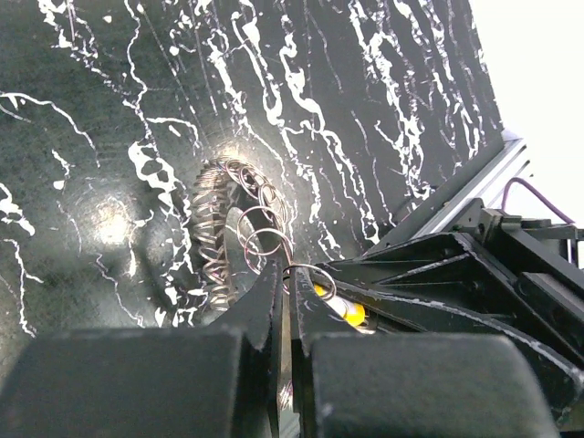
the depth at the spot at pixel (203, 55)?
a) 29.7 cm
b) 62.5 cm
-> a
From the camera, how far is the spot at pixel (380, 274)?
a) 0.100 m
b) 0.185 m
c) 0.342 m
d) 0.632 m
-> b
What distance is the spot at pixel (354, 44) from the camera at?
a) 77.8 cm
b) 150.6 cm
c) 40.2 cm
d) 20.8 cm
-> c
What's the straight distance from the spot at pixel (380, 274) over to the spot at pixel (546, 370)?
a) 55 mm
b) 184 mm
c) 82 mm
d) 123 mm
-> c
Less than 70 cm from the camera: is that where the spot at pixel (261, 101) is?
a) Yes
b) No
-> a
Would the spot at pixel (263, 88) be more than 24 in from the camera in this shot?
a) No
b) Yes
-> a
